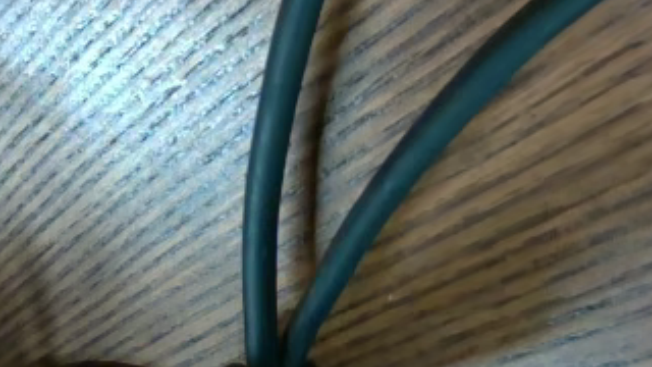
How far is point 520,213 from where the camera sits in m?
0.077

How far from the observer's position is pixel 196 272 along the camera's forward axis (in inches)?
3.67

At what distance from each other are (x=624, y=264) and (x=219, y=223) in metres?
0.049

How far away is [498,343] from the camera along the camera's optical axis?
3.36 inches

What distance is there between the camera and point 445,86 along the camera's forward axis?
0.234 feet

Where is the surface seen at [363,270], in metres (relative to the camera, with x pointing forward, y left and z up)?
(0.086, -0.005, -0.011)

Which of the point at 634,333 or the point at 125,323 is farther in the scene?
the point at 125,323

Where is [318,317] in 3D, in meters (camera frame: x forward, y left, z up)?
(0.086, 0.001, -0.017)

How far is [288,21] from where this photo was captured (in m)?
0.069

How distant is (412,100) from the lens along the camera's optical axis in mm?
74

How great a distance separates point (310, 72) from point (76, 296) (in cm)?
5.5

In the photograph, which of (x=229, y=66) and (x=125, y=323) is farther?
(x=125, y=323)

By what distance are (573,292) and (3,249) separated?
0.083 m

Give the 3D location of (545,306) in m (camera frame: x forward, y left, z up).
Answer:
(0.081, -0.026, -0.015)

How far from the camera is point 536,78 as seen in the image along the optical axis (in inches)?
2.73

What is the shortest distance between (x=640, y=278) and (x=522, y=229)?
14mm

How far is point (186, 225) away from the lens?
0.090m

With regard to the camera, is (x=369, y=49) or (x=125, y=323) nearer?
(x=369, y=49)

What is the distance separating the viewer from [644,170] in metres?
0.071

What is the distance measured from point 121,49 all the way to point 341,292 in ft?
0.135
